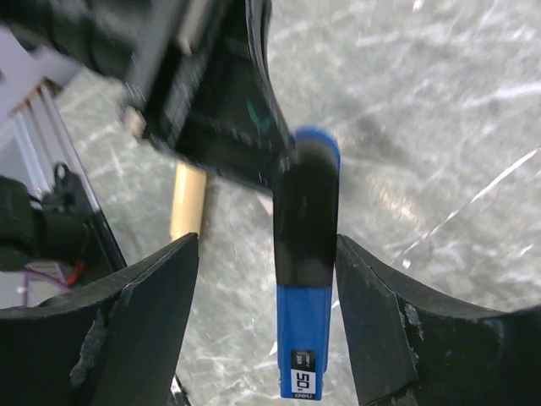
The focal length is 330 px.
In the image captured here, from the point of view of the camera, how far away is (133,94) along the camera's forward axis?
0.488 feet

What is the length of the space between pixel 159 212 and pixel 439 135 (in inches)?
12.40

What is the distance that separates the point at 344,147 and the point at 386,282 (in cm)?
25.5

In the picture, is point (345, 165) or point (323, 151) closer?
point (323, 151)

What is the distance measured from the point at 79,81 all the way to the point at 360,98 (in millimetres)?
443

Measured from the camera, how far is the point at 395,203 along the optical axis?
0.301 metres

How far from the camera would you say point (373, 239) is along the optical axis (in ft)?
0.988

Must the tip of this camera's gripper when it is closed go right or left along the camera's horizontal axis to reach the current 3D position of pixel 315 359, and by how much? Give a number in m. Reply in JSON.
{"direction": "right", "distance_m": 0.025}

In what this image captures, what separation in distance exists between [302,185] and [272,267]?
20.9cm

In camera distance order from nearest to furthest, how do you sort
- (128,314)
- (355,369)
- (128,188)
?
(128,314)
(355,369)
(128,188)

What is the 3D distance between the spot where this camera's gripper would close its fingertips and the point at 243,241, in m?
0.205

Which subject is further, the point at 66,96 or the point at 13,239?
the point at 66,96

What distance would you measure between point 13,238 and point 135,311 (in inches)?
12.63

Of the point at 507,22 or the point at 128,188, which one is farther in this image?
the point at 128,188

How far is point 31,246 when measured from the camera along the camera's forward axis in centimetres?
34.0

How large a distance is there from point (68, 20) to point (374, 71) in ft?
0.883

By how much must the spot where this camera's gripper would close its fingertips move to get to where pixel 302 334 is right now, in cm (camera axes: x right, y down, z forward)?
(1.8, 4.7, 1.4)

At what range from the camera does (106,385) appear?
7.3 centimetres

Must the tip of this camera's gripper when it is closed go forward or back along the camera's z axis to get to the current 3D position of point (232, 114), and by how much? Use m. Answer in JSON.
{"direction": "forward", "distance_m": 0.023}

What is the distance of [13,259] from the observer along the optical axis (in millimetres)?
333

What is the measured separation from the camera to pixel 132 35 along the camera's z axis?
0.158m

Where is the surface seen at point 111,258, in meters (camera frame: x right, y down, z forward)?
(-0.204, 0.071, 0.408)

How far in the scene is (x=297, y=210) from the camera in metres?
0.140

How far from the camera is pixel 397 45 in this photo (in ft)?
1.087

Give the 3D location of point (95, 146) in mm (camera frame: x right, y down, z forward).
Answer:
(-257, -77, 470)

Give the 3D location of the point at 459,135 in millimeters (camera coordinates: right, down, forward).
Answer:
(162, -58, 292)

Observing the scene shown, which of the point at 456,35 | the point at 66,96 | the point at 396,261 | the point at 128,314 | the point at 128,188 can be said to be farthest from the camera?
the point at 66,96
